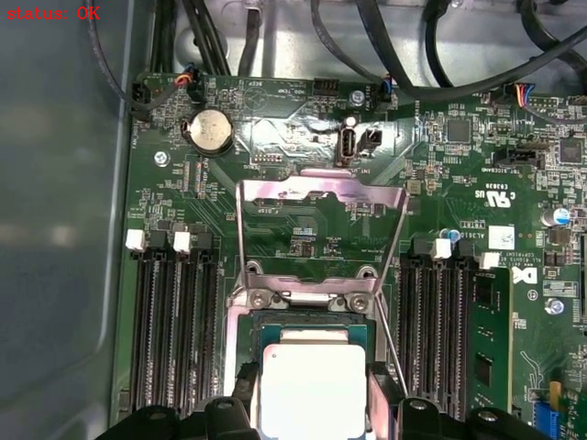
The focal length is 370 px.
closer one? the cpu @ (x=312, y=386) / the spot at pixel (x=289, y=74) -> The cpu @ (x=312, y=386).
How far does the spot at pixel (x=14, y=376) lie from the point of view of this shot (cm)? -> 11.1 cm.
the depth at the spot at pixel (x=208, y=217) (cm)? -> 17.6 cm.
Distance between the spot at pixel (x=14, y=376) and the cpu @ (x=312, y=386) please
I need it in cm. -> 10.1 cm.
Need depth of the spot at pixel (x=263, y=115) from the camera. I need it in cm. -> 18.1 cm.
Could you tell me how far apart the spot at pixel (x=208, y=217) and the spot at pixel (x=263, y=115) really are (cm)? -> 5.8 cm.
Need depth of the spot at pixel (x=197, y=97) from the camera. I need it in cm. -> 17.5 cm.
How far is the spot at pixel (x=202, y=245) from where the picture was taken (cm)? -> 15.8 cm.
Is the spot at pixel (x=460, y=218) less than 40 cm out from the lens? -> Yes.
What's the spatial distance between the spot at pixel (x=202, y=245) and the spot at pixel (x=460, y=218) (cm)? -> 12.5 cm.
